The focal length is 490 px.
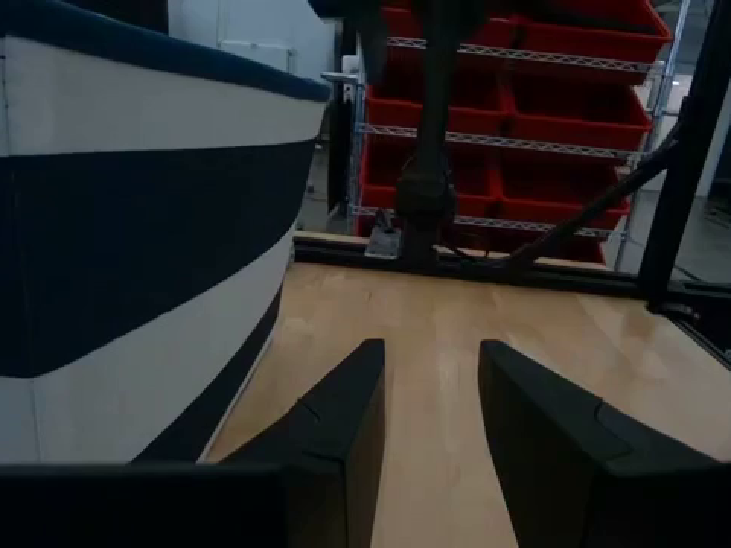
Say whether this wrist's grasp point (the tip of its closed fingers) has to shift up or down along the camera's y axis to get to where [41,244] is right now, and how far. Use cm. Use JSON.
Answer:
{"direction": "up", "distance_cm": 2.9}

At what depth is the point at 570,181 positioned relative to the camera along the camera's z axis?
2.20 meters

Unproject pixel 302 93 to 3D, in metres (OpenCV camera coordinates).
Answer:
(-0.033, -0.096, 0.267)

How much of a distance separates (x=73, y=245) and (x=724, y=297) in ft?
2.73

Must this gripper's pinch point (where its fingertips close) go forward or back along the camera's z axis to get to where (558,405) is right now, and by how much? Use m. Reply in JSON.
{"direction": "back", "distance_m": 0.036}

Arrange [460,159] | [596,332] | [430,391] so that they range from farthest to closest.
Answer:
1. [460,159]
2. [596,332]
3. [430,391]

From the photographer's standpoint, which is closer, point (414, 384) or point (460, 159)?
point (414, 384)

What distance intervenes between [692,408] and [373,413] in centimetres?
48.9

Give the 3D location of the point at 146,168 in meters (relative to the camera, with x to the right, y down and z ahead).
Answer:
(-0.070, -0.034, 0.161)

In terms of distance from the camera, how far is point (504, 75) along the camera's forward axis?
205.8 cm

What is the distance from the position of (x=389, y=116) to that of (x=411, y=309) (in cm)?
180.4

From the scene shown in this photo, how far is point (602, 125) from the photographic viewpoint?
2026mm

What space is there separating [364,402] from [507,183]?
7.587ft

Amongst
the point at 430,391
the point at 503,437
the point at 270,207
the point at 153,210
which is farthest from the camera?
the point at 430,391

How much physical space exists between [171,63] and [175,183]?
0.139 feet

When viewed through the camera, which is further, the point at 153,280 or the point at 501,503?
the point at 501,503

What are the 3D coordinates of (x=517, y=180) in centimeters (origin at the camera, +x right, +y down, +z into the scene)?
(69.7, -43.0, 223.9)

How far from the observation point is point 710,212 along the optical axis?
14.775ft

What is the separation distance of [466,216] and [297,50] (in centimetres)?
192.4

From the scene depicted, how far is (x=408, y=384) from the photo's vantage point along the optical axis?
45.0cm

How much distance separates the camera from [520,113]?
6.927 feet

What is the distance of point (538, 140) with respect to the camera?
2.12m

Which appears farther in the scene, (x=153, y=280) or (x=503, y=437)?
(x=153, y=280)

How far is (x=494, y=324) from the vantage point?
0.59 meters

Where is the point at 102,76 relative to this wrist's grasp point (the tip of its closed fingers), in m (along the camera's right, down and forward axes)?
(-0.084, -0.072, 0.022)

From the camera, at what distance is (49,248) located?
13.8 cm

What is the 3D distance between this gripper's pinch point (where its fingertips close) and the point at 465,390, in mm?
358
